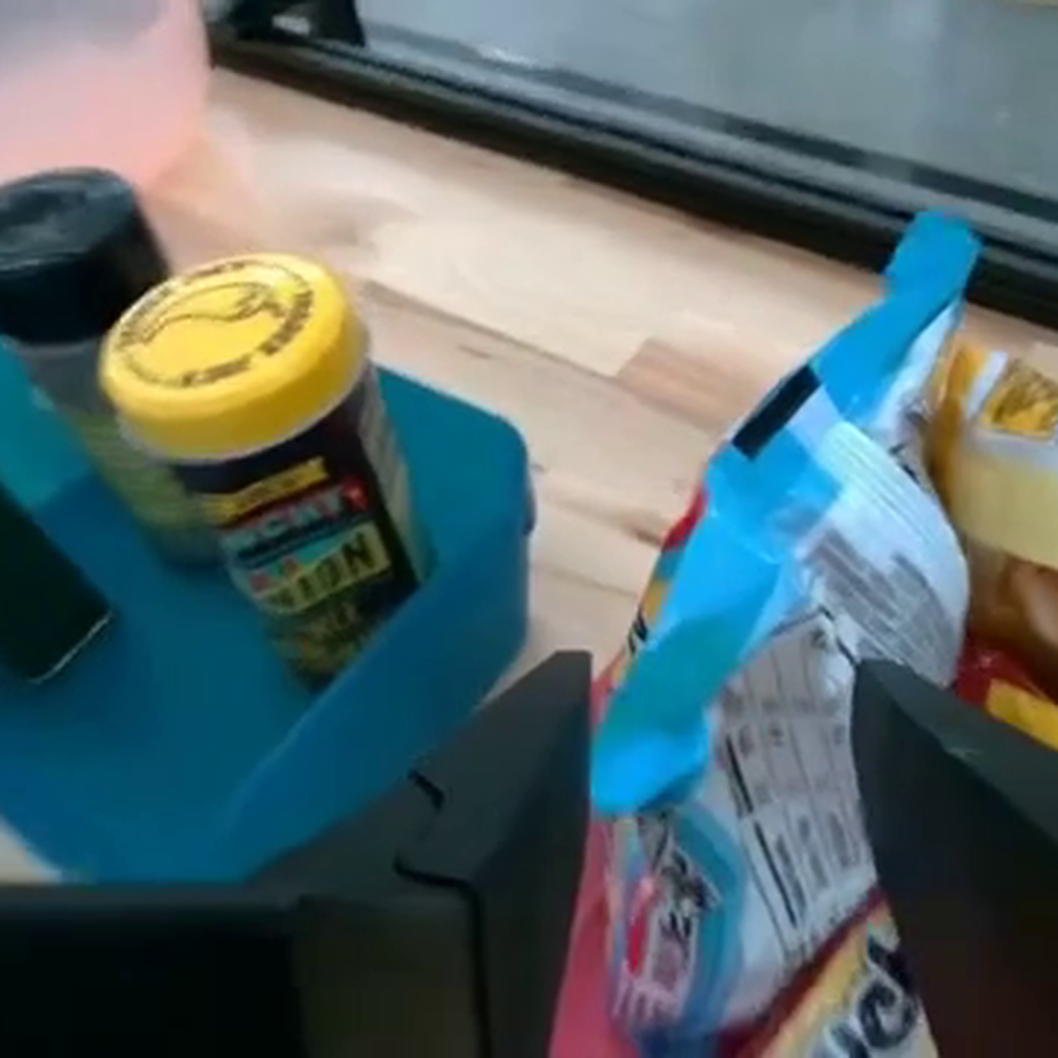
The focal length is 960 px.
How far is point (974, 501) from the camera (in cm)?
13.9
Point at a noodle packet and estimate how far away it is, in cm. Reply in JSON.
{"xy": [809, 562], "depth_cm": 12.3}
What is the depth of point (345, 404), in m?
0.188
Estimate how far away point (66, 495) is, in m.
0.307
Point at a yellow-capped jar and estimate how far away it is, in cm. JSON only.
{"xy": [236, 362], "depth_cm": 17.4}
